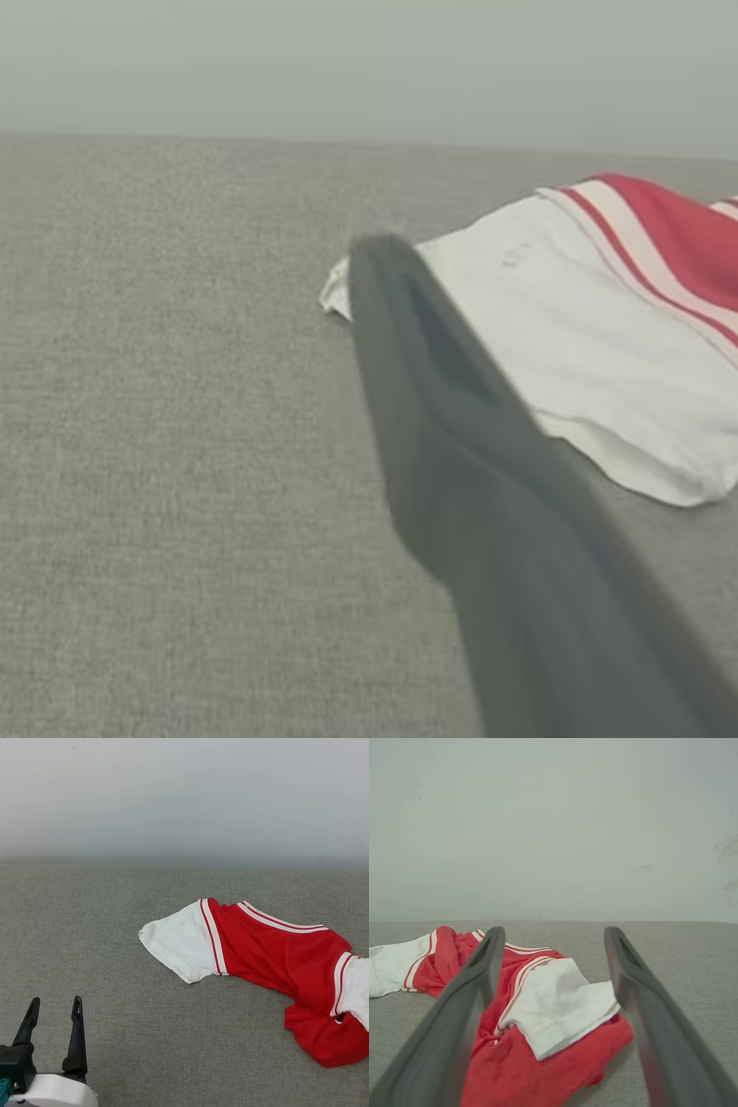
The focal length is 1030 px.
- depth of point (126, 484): 28.1 centimeters
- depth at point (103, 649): 24.3 centimeters
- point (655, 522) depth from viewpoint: 30.0 centimeters
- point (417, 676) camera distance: 25.2 centimeters
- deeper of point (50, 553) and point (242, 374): point (242, 374)
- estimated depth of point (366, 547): 27.6 centimeters
